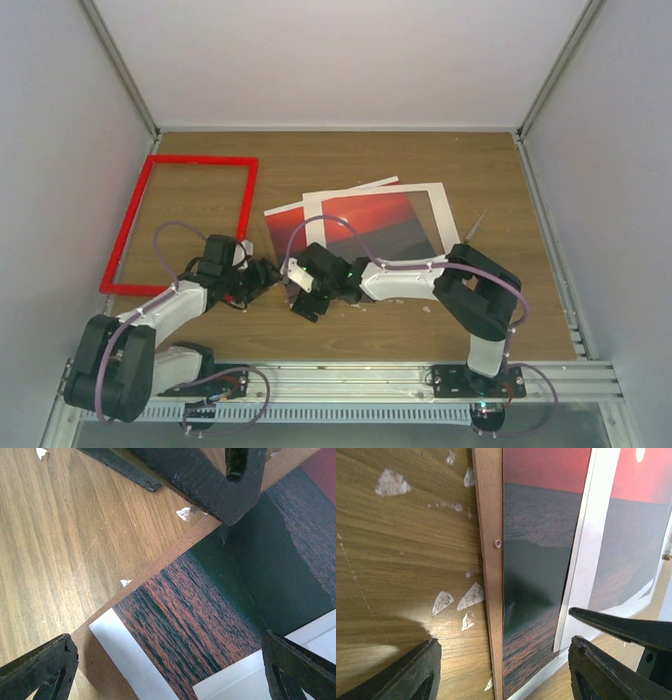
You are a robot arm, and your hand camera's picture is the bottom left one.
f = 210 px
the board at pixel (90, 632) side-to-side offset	4.2 cm left
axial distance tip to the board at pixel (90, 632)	1.2 cm
